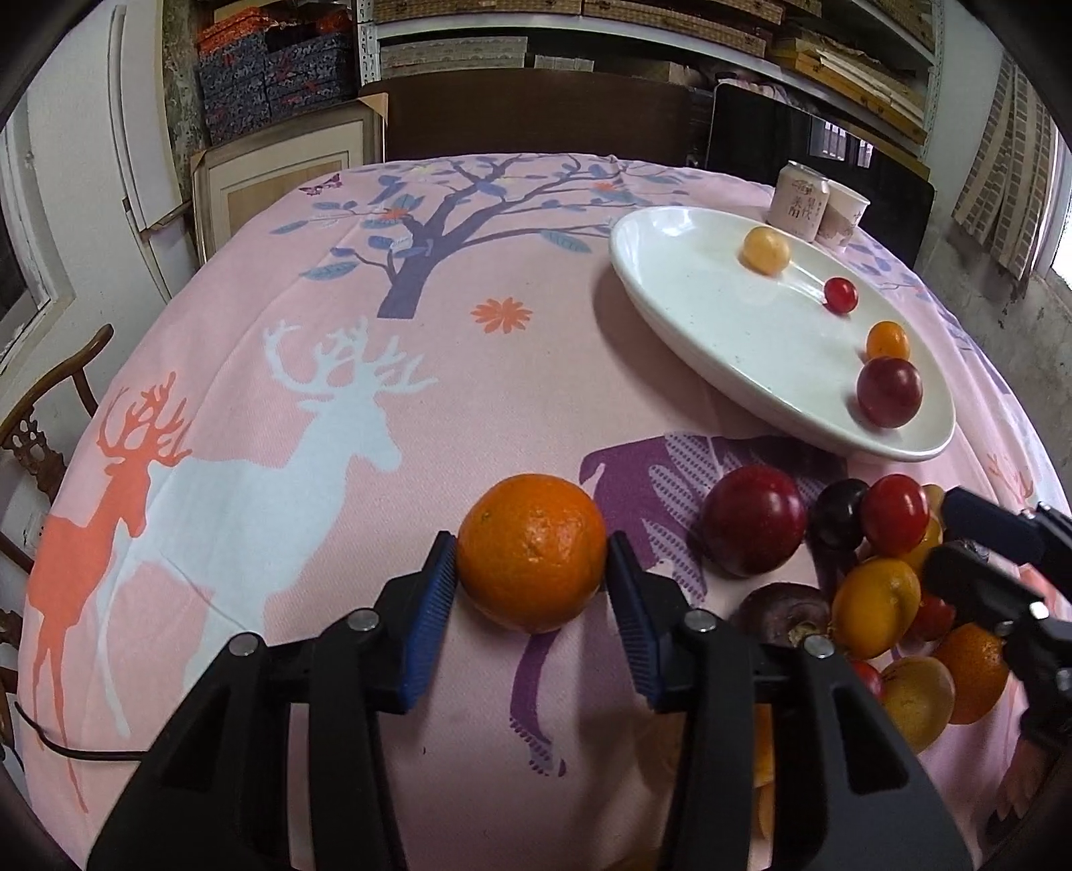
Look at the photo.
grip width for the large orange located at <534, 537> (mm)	40
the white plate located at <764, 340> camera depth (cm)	21.3
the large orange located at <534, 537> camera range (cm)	9.9
